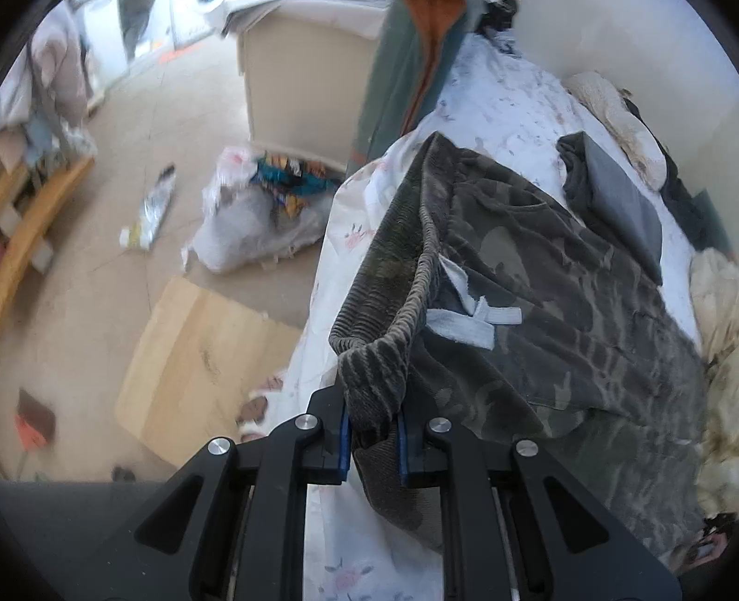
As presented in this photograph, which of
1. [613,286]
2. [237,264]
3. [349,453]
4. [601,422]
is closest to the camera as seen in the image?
[349,453]

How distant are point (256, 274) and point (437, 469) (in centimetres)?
68.7

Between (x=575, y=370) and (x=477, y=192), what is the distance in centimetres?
20.8

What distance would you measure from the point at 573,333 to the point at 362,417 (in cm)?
26.5

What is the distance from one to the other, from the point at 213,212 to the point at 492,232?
2.110 feet

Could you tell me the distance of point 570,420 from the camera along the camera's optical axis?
0.193 metres

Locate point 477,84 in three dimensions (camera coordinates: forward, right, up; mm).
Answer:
(374, 193, 381)

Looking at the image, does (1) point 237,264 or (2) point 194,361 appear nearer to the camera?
(2) point 194,361

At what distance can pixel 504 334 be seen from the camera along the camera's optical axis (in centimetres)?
21.8

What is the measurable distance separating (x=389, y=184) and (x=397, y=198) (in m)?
0.040

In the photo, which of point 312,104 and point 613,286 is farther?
point 312,104

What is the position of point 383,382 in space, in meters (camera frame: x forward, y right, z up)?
(0.087, 0.004, -0.026)

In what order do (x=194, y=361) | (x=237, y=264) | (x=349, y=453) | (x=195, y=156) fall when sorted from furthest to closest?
(x=195, y=156) > (x=237, y=264) > (x=194, y=361) > (x=349, y=453)

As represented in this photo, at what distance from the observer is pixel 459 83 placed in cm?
33.8

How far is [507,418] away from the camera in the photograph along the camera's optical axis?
0.180 meters

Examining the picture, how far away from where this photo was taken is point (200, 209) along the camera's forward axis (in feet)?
2.293

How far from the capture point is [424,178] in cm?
24.1

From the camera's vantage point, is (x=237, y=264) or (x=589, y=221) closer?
(x=589, y=221)

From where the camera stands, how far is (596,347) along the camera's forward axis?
0.808 feet

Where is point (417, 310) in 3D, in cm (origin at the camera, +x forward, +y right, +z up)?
(11.5, 2.0, -0.4)

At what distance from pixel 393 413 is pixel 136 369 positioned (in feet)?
1.978

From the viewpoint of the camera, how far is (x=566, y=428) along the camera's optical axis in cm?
18.9

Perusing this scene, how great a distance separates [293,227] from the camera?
0.670 meters
